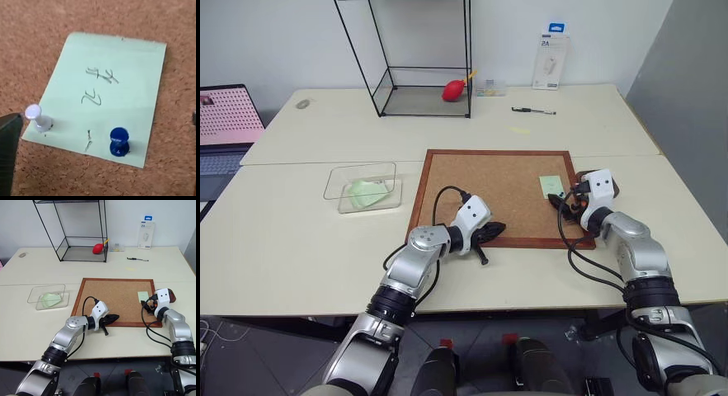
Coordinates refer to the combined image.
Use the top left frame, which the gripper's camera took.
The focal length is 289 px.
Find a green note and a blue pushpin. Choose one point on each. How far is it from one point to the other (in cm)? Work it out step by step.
Green note: at (108, 93), depth ≈ 13.1 cm
Blue pushpin: at (119, 142), depth ≈ 10.3 cm
Offset across the image ≈ 1.8 cm
Depth offset = 13.1 − 10.3 = 2.8 cm
Distance = √(offset across the image² + depth offset²) = √(1.8² + 2.8²) = 3.3 cm
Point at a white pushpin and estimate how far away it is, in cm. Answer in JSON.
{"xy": [35, 116], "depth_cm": 11.3}
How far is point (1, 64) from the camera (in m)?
0.150
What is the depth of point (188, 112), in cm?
12.1
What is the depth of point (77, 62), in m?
0.146
